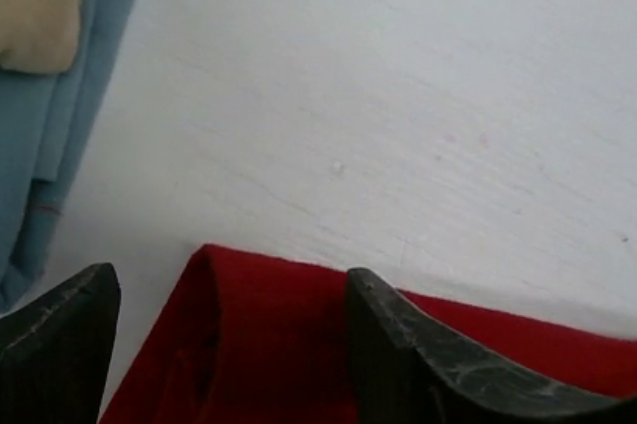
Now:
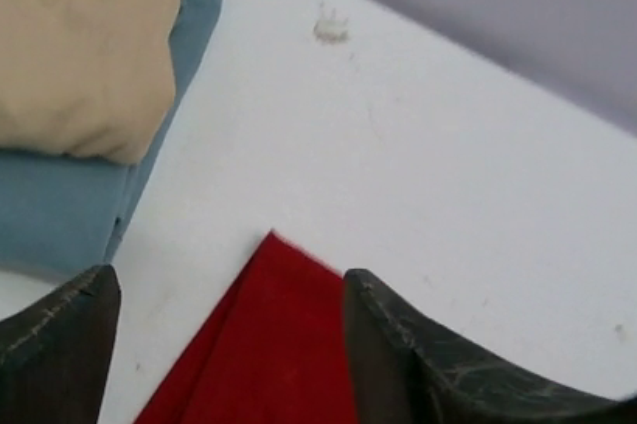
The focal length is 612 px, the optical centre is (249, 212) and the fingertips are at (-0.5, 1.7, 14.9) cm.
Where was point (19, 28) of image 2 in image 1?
out of view
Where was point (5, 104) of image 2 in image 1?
out of view
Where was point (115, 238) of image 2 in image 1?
[43, 210]
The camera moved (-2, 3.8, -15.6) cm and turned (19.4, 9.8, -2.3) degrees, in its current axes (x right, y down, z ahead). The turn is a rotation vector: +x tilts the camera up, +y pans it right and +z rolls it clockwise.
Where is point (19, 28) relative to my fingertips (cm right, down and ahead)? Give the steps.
Match in image 1: out of view, so can't triangulate
Estimated depth ≈ 28.5 cm
Right of the camera = (x − centre x) × depth ÷ focal length = (19 − 249) × 28.5 ÷ 612 = -10.7 cm
Down from the camera = (y − centre y) × depth ÷ focal length = (28 − 212) × 28.5 ÷ 612 = -8.6 cm
Offset = (right, down, depth) − fingertips = (-10.7, -8.6, 28.5) − (-0.5, 1.7, 14.9) = (-10.2, -10.3, 13.6) cm
Is that point where the fingertips would close? no
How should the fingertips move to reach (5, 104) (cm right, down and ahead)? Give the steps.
Match in image 1: out of view, so can't triangulate
Estimated depth ≈ 26.9 cm
Right of the camera = (x − centre x) × depth ÷ focal length = (5 − 249) × 26.9 ÷ 612 = -10.7 cm
Down from the camera = (y − centre y) × depth ÷ focal length = (104 − 212) × 26.9 ÷ 612 = -4.7 cm
Offset = (right, down, depth) − fingertips = (-10.7, -4.7, 26.9) − (-0.5, 1.7, 14.9) = (-10.2, -6.4, 12.0) cm
Is that point where the fingertips would close? no
